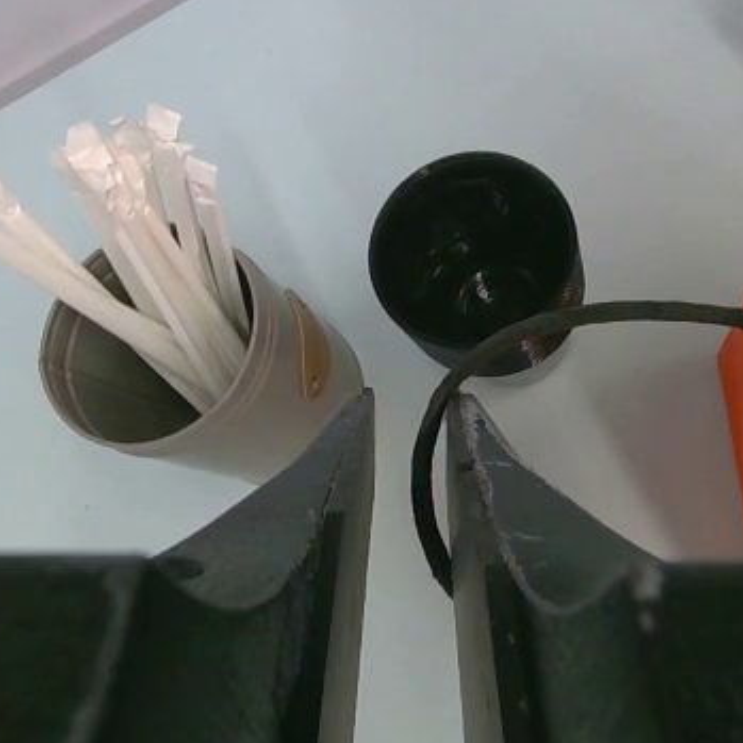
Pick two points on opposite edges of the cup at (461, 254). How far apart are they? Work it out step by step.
Physical size ≈ 8.8 cm
Endpoints: (377, 296), (566, 203)
Size in the image = √((566 - 377)² + (296 - 203)²) = 211 px
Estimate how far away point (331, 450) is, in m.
0.11
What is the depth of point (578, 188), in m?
0.50
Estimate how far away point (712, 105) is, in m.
0.50
